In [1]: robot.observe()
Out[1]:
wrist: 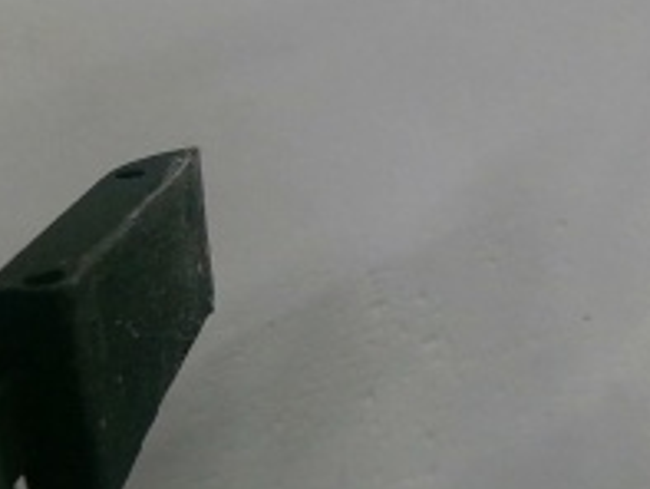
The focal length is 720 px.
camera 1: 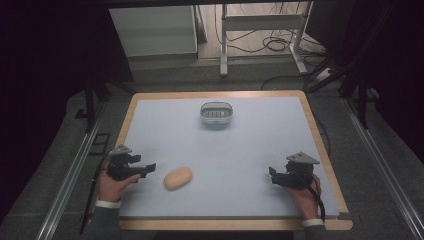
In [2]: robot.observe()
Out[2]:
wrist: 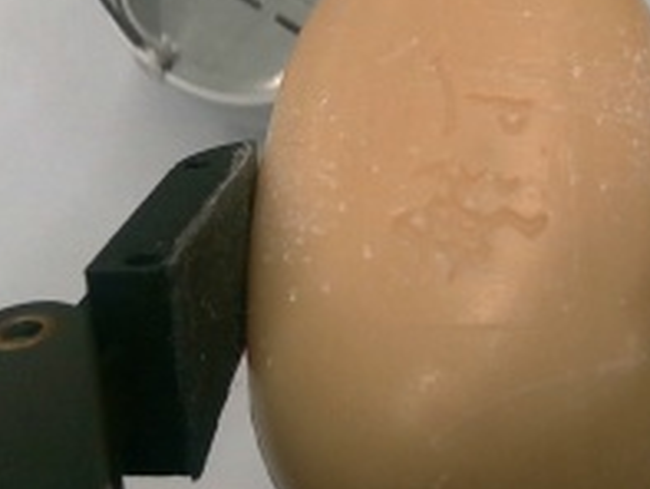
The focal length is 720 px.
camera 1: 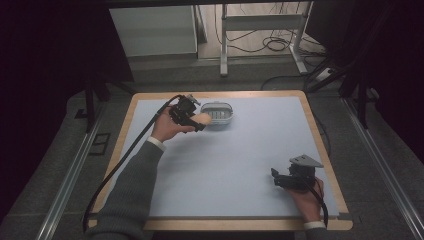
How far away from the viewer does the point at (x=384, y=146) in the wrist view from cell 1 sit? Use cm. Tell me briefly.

About 15.4 centimetres from the camera.

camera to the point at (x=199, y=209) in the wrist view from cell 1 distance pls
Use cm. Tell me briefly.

Approximately 10.5 centimetres.

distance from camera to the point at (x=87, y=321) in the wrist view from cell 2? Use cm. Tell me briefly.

7.7 centimetres from the camera.

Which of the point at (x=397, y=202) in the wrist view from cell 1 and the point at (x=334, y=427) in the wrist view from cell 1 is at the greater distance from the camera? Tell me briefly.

The point at (x=397, y=202) in the wrist view from cell 1 is further away.

